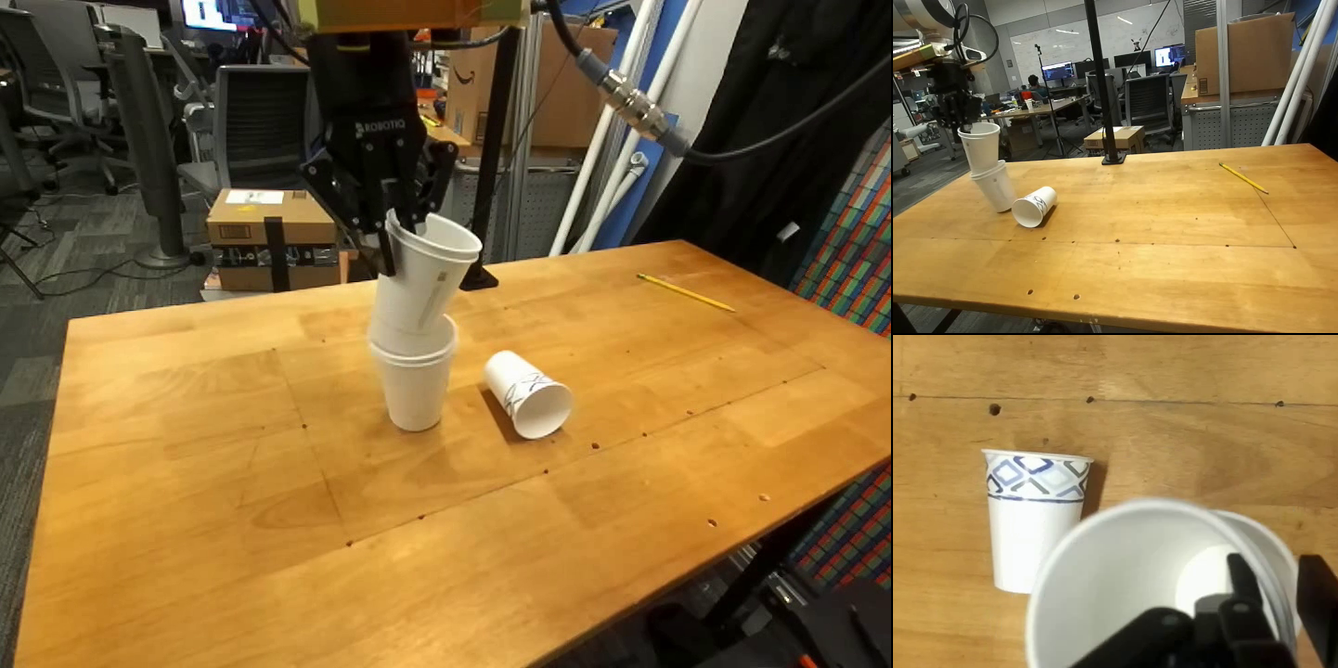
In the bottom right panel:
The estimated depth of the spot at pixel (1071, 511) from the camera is 34.8 cm.
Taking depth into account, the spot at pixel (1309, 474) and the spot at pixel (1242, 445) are 5.4 cm apart.
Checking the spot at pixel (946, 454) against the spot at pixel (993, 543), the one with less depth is the spot at pixel (993, 543).
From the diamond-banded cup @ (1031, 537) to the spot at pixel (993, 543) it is 3.3 cm.
